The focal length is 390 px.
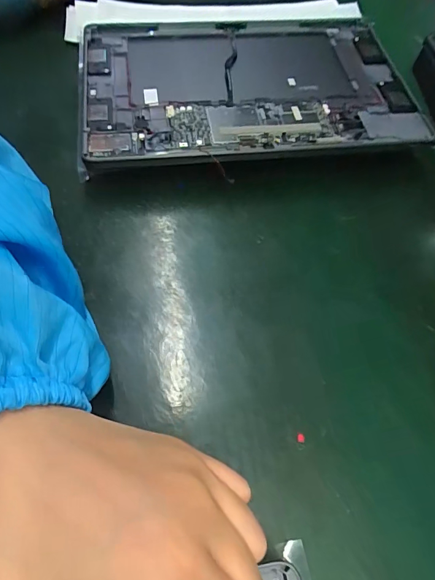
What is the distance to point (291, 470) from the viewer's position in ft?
0.649

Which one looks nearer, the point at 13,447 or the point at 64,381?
the point at 13,447

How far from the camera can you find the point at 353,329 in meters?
0.244

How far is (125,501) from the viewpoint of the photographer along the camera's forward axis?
0.116 metres

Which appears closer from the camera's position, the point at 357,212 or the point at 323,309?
the point at 323,309

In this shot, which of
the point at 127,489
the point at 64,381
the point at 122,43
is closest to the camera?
the point at 127,489

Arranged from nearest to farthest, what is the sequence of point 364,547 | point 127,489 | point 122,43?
point 127,489, point 364,547, point 122,43

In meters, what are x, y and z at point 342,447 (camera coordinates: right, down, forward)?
(0.067, 0.085, 0.208)

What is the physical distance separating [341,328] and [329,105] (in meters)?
0.186

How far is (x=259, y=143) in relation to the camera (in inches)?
11.37

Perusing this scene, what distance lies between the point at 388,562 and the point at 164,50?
1.376 ft

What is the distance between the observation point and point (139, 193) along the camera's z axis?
28.1 centimetres

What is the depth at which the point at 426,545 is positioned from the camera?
0.186 m

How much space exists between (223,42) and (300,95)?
109mm

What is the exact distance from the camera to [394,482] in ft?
0.659

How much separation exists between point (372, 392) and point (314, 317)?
5.5cm

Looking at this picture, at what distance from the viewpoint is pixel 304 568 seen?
0.514 ft

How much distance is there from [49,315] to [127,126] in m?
0.184

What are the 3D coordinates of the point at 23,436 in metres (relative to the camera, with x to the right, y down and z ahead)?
(-0.067, 0.050, 0.128)

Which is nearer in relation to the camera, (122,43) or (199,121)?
(199,121)

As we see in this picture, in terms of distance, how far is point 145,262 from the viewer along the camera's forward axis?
25.8 centimetres

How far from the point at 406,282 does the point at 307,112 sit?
0.501 feet

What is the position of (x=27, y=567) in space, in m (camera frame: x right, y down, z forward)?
(-0.055, 0.080, 0.106)
